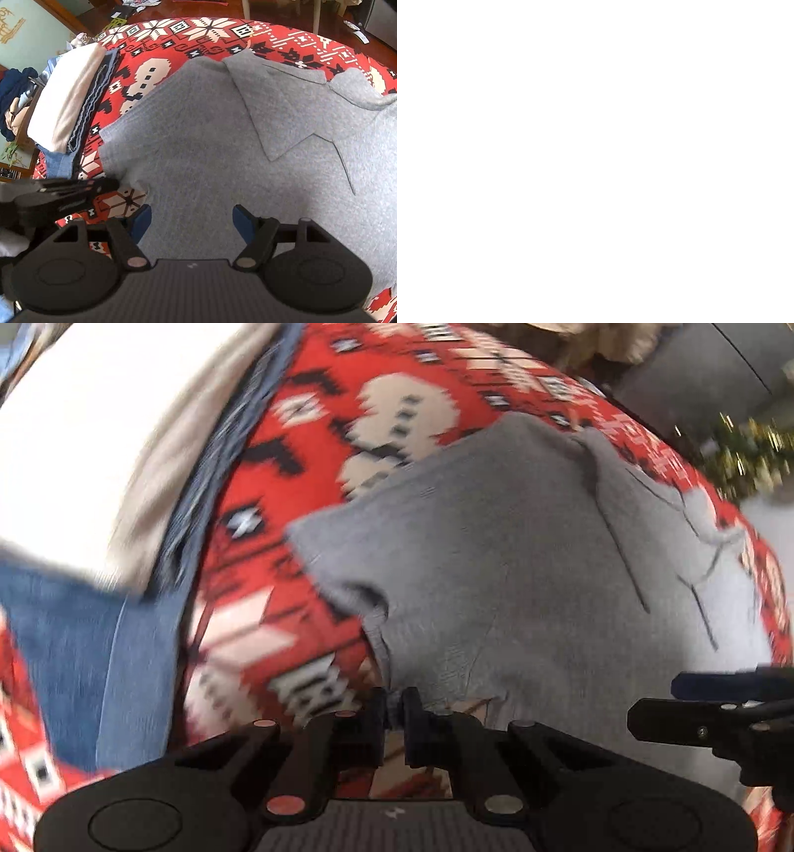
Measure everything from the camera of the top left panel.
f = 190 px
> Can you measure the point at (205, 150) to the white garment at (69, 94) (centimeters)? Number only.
25.8
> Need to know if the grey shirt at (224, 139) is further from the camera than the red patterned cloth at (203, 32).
nope
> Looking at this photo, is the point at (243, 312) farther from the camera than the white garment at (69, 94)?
nope
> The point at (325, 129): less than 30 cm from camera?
yep
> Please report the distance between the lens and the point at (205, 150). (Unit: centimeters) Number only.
22.9
